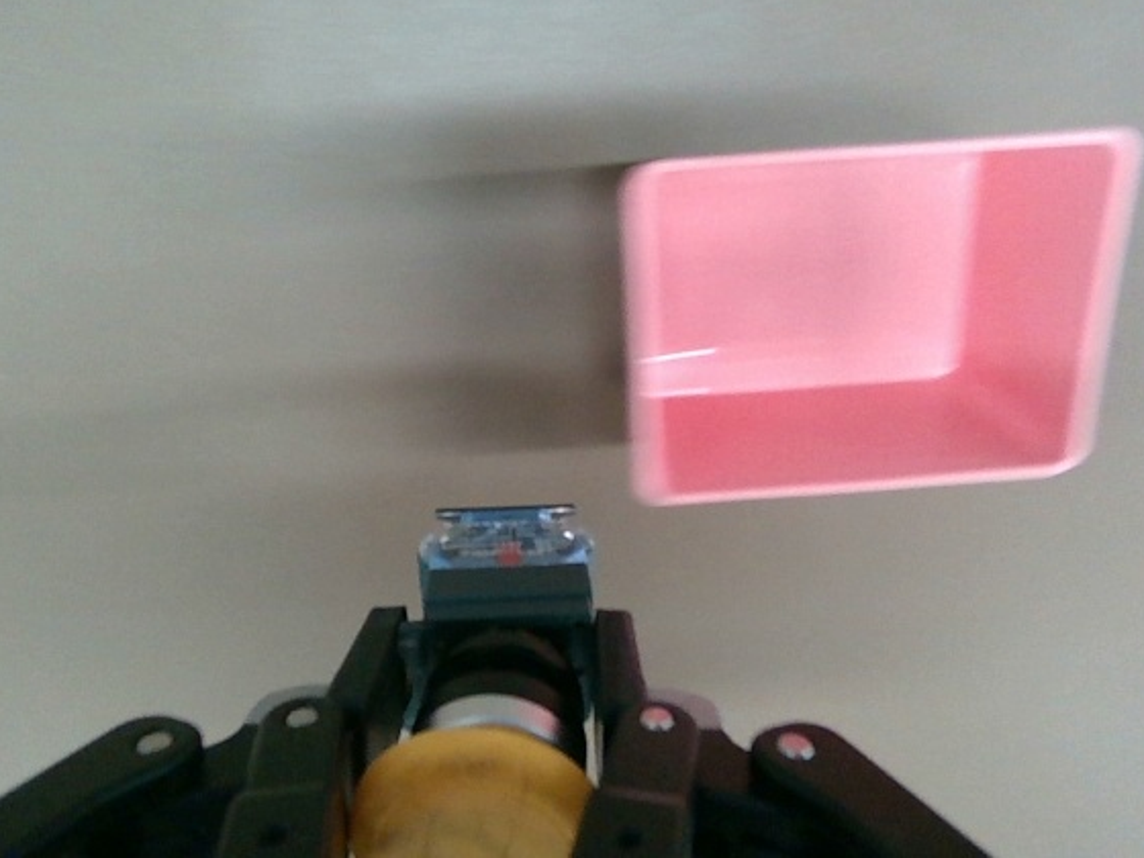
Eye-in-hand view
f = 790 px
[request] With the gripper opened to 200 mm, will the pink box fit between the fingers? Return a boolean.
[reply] True
